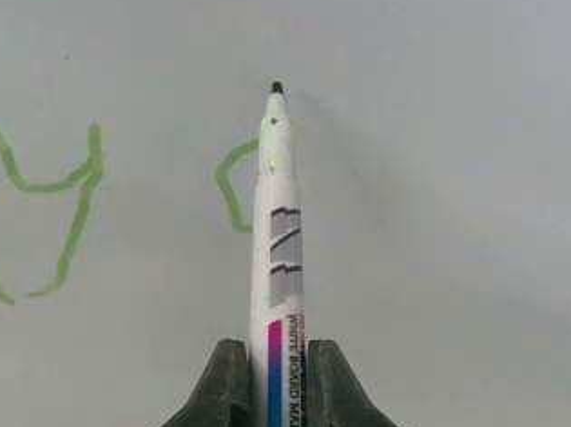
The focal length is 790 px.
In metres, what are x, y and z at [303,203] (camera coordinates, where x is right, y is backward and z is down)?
(0.005, -0.225, -0.002)

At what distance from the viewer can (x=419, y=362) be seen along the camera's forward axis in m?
0.263

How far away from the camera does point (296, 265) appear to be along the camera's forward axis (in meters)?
0.151

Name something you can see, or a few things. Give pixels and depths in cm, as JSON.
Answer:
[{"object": "rainbow label", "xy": [280, 245], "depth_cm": 15.4}]

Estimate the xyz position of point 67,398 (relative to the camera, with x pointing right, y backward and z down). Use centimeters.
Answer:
(-7.4, -26.4, 6.3)

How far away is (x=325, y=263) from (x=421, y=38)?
73 millimetres

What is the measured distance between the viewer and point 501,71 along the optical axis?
20.4cm

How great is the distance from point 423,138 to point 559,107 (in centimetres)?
3.7

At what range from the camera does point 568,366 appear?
0.879 ft

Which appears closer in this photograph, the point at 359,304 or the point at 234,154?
the point at 234,154

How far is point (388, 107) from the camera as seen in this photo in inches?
8.21

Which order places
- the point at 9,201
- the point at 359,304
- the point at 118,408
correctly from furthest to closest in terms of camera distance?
the point at 118,408 → the point at 359,304 → the point at 9,201

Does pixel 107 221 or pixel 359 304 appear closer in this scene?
pixel 107 221

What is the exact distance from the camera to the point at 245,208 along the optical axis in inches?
8.85

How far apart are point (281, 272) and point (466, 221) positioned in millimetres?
97

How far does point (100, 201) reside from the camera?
0.723 ft

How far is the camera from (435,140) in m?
0.214

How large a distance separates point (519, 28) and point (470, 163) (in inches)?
1.55
